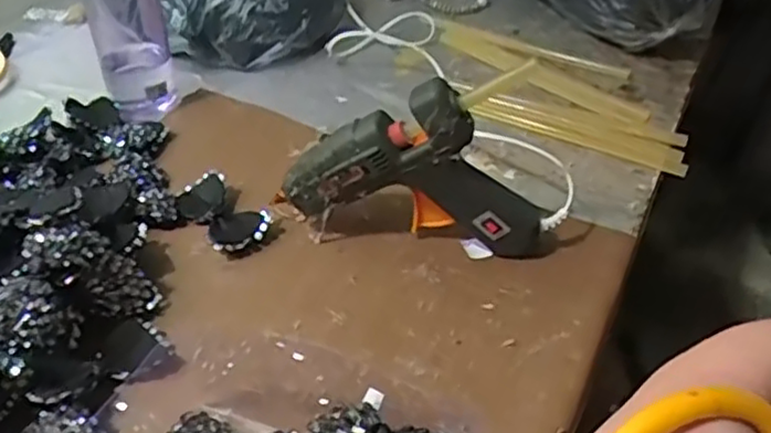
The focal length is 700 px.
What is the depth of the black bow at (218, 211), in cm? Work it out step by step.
Edge pixels: (197, 180), (260, 242)
Real size ≈ 7.5 cm
Apparent size = √((260 − 197)² + (242 − 180)²) = 88 px
Distance from the camera = focal length × real size ÷ apparent size = 700 × 7.5 ÷ 88 = 59.7 cm
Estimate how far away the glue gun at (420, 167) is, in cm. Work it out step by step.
Edge pixels: (296, 160), (550, 213)
Real size ≈ 19.8 cm
Apparent size = √((550 − 296)² + (213 − 160)²) = 259 px
Distance from the camera = focal length × real size ÷ apparent size = 700 × 19.8 ÷ 259 = 53.5 cm
